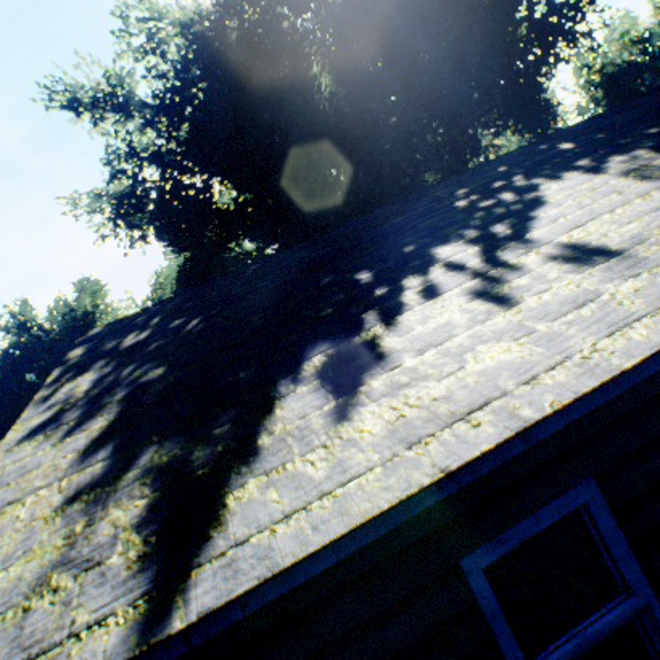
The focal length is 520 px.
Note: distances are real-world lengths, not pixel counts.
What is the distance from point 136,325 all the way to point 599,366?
20.1 feet

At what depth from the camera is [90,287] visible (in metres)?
71.0

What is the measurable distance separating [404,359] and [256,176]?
21.4 metres

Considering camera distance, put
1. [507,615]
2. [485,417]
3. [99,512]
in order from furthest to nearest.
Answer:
[507,615] → [99,512] → [485,417]

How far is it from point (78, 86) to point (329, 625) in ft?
91.9

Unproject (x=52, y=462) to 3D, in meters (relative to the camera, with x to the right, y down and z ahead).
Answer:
(-1.84, 0.86, 3.53)

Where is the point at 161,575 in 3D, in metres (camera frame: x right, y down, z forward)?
(-0.63, 0.91, 2.06)

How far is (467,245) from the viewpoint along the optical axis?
4.62m

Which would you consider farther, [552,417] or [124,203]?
[124,203]

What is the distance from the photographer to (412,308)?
3667 mm

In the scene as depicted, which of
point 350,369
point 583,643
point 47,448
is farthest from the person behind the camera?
point 47,448

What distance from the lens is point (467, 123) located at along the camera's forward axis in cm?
2374

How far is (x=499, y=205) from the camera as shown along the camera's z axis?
18.5 ft

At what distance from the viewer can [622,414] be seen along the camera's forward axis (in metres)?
3.58

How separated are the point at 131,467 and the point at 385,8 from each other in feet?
68.3

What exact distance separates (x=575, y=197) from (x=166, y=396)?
4036mm

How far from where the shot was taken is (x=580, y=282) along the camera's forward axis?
9.91 feet

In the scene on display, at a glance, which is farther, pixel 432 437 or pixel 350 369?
pixel 350 369

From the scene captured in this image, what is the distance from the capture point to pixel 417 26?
19.2 m

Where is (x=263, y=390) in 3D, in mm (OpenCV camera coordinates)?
(-423, 367, 3319)

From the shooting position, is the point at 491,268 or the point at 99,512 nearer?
the point at 99,512

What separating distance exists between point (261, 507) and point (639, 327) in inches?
72.3

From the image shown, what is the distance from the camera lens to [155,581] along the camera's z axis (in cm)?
204
